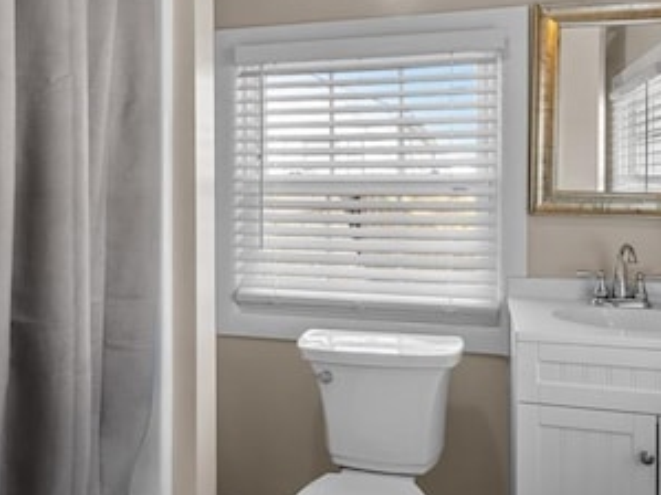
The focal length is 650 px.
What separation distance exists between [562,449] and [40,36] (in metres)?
1.60

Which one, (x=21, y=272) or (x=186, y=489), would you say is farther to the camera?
(x=186, y=489)

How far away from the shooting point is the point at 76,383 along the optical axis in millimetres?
1372

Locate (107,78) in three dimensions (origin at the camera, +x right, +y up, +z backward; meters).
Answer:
(-0.52, 0.40, -1.46)

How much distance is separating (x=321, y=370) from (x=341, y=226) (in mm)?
601

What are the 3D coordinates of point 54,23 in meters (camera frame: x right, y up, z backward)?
(-0.56, 0.45, -1.25)

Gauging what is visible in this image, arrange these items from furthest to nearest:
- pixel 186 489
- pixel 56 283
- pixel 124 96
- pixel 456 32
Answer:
pixel 456 32, pixel 186 489, pixel 124 96, pixel 56 283

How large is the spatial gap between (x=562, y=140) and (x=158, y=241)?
140 centimetres

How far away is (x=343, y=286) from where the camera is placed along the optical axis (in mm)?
2438

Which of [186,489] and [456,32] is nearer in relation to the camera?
[186,489]

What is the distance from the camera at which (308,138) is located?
7.89 feet

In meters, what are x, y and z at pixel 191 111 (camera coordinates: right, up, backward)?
(-0.39, 0.38, -1.76)

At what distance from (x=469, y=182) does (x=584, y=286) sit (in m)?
0.52

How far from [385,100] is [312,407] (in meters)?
1.17

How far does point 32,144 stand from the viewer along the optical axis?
1277 mm

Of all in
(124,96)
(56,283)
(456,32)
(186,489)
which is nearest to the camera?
(56,283)

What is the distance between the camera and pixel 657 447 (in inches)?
67.5

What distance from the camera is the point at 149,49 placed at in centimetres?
158

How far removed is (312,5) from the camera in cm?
237

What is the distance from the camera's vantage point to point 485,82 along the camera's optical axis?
88.9 inches

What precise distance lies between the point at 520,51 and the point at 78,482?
1855mm

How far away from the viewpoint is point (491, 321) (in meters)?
2.30

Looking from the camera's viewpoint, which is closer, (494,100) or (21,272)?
(21,272)
